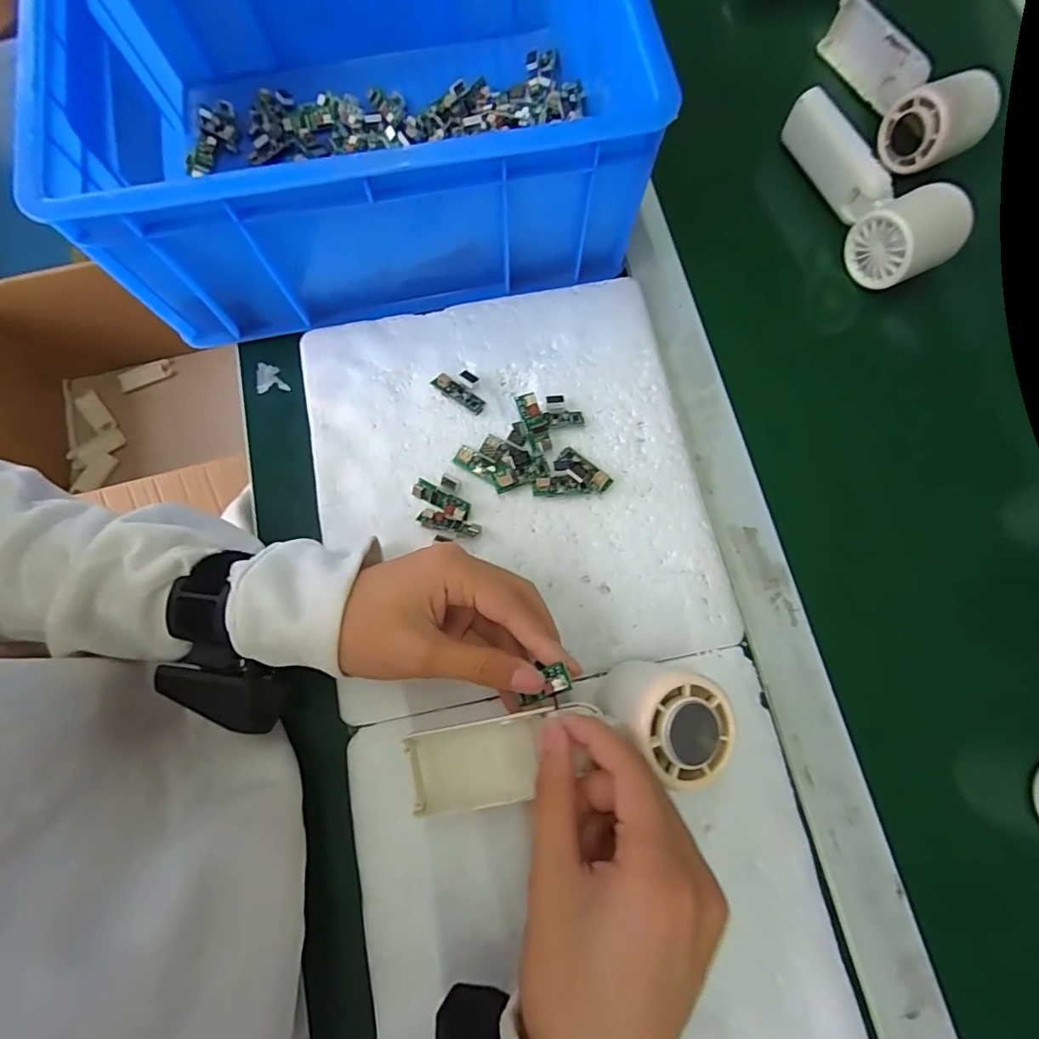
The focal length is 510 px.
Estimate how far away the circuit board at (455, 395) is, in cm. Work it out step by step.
Endpoints: (434, 378), (484, 408)
Real span ≈ 4.0 cm
Apparent span = √((484 - 434)² + (408 - 378)²) = 58 px
Distance from the camera = focal length · real span / apparent span = 510 · 4.0 / 58 = 35.2 cm
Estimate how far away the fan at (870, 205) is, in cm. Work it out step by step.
Endpoints: (819, 86), (914, 278)
Real span ≈ 16.2 cm
Apparent span = √((914 - 819)² + (278 - 86)²) = 214 px
Distance from the camera = focal length · real span / apparent span = 510 · 16.2 / 214 = 38.6 cm
